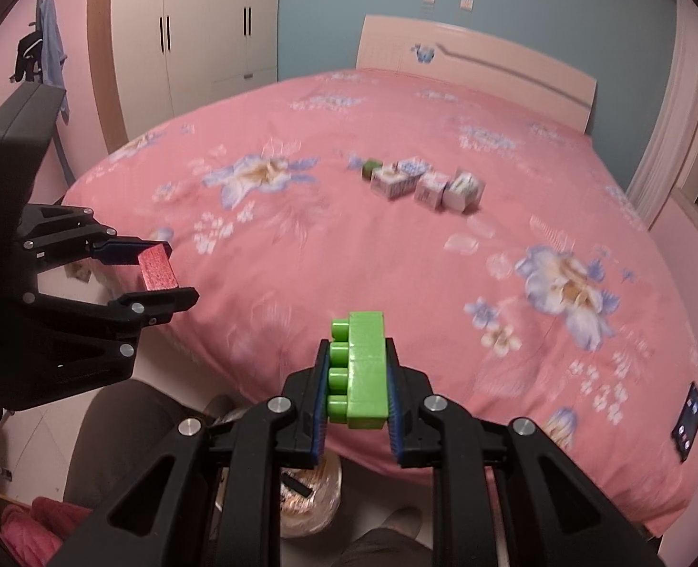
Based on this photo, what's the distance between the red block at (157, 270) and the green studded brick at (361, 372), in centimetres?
It's about 13.9 centimetres.
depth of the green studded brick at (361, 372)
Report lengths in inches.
Roughly 3.9 inches.
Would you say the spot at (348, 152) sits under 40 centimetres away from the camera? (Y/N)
N
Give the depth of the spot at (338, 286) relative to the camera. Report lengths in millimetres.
Depth: 347 millimetres.
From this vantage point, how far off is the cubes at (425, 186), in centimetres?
47.2 centimetres or so.
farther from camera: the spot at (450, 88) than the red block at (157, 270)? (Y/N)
Y
